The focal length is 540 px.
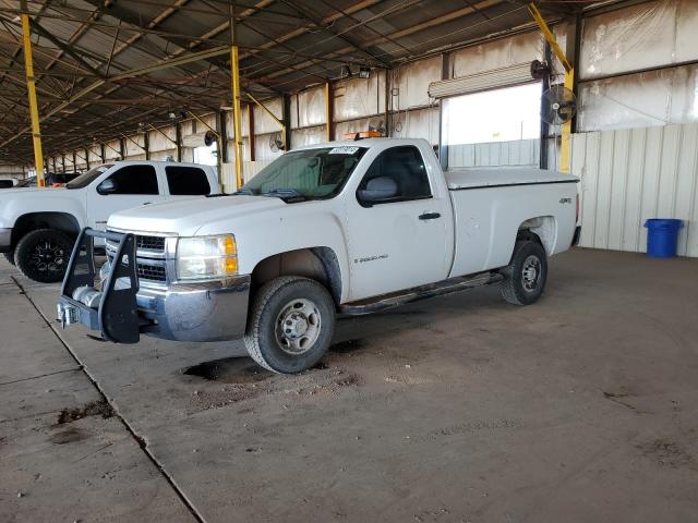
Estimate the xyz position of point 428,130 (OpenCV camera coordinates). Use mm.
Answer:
(2281, -3791, 15469)

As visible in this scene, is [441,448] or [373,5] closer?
[441,448]

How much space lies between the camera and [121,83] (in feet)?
59.2

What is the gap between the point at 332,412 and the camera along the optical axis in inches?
142

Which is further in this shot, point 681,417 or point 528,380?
point 528,380

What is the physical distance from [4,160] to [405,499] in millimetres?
75927

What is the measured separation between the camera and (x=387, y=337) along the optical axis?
210 inches

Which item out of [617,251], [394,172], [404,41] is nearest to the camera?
[394,172]

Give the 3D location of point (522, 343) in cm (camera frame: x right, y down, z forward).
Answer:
(163, 77, 503)

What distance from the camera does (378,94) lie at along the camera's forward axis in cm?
1677

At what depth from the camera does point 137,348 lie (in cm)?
508

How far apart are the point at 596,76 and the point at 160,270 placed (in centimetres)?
1081

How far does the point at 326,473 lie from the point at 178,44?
17.2 metres

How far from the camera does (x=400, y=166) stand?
16.6ft

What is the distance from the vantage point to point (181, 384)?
4.18 metres

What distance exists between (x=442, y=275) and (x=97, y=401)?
10.6ft

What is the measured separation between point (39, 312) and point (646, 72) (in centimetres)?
1138

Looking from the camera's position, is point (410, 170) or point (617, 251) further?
point (617, 251)

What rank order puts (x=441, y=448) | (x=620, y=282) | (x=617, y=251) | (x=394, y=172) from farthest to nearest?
(x=617, y=251)
(x=620, y=282)
(x=394, y=172)
(x=441, y=448)

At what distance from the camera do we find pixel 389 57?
1565 cm

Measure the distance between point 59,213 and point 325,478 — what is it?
24.4ft

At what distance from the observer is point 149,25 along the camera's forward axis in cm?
1592

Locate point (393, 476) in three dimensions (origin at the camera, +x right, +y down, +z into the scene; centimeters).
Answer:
(23, 113, 282)
